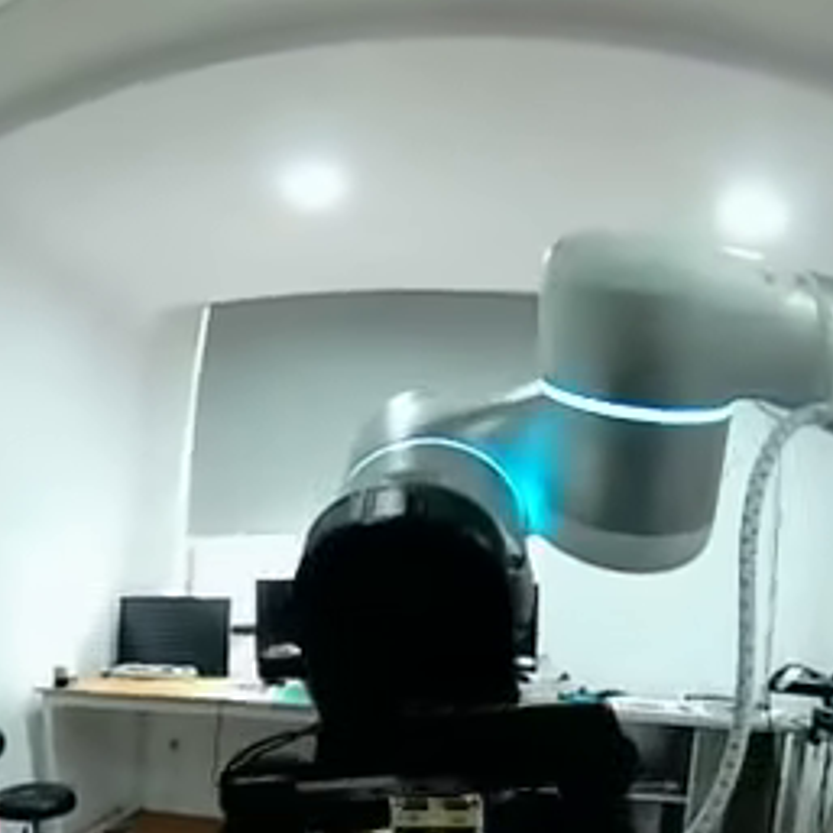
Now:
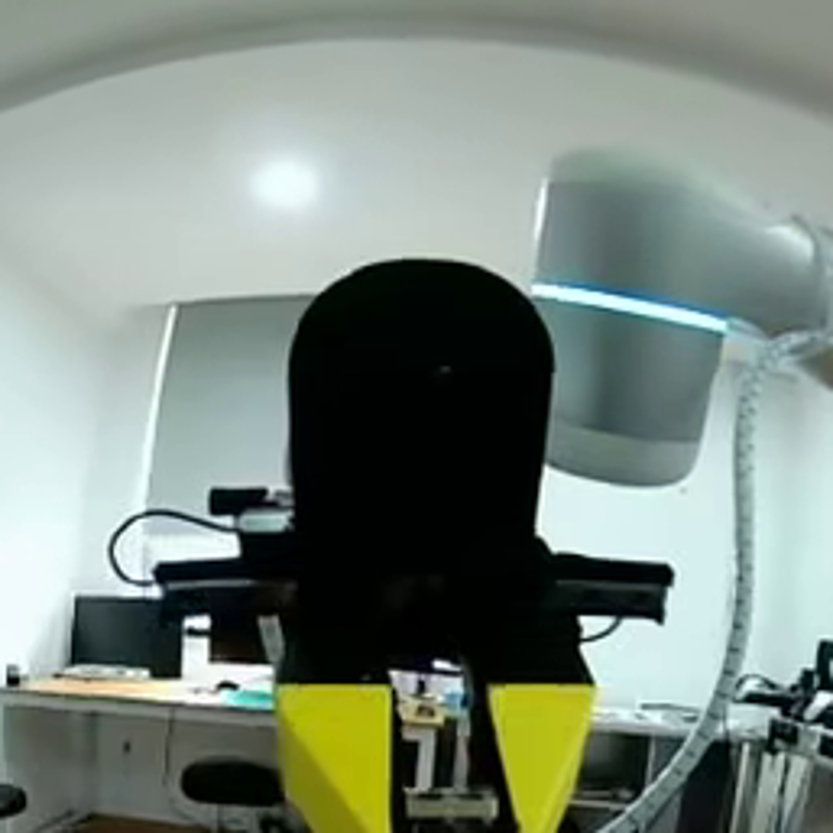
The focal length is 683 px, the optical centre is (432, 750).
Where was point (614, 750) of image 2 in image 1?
[662, 740]
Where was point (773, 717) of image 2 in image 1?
[815, 707]
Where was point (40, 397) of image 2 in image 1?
[78, 402]
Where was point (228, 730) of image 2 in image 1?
[275, 726]
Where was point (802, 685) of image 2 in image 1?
out of view
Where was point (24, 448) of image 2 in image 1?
[64, 454]
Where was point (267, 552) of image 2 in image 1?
moved
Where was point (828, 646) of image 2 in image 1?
out of view
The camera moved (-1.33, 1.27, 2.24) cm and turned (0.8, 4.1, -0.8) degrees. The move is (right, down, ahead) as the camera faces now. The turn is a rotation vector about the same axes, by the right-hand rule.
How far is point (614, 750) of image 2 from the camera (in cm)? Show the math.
Same point in image 1: (662, 740)
Lens distortion: too large to triangulate
Depth by eye ≈ 272.0 cm
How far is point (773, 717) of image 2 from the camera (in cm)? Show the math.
Same point in image 1: (815, 707)
Lens distortion: too large to triangulate
Depth by eye ≈ 230.4 cm
